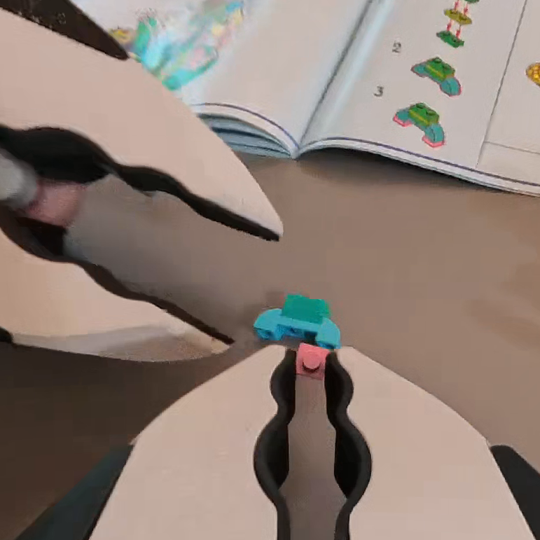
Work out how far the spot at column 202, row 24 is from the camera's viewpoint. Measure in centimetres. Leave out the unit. 31.9
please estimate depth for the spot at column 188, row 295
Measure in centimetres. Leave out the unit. 23.3
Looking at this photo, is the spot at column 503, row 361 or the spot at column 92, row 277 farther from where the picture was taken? spot at column 503, row 361
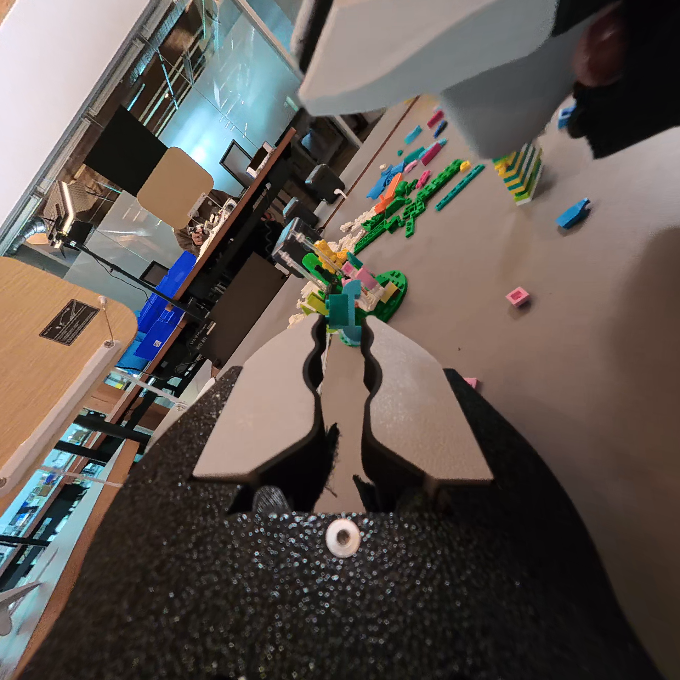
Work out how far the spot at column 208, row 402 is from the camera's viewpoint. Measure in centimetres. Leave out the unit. 8.1
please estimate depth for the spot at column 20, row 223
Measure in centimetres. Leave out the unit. 289.9
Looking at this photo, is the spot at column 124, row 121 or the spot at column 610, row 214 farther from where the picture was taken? spot at column 124, row 121
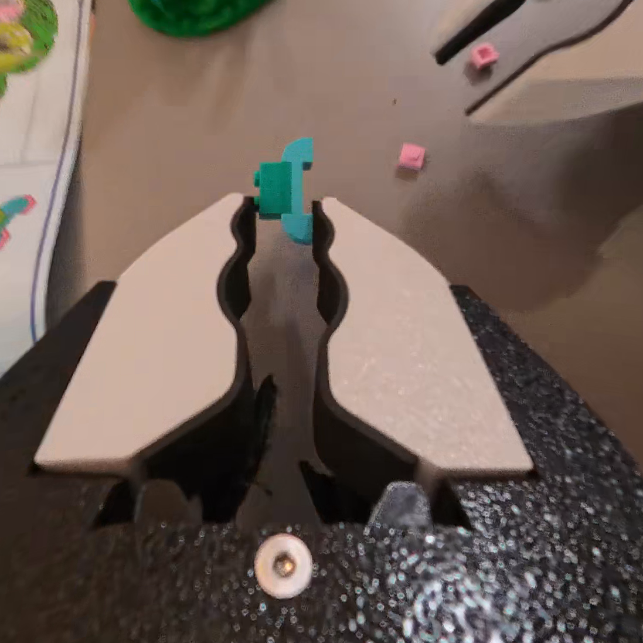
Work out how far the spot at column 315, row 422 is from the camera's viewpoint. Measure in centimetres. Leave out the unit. 8.1
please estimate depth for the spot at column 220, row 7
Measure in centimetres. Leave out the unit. 17.5
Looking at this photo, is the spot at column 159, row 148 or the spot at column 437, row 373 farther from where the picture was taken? spot at column 159, row 148
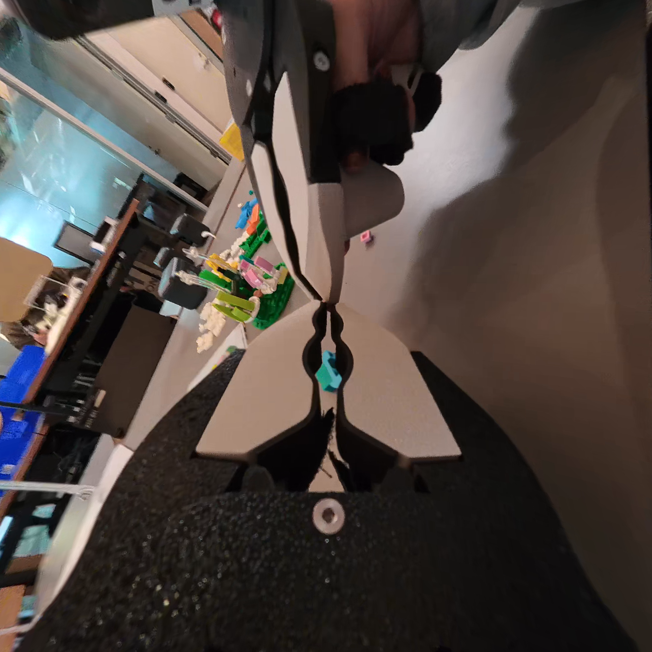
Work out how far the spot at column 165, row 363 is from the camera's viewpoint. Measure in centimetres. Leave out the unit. 47.2
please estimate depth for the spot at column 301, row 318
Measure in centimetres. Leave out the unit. 11.2
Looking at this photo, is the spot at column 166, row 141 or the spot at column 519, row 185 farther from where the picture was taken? spot at column 166, row 141
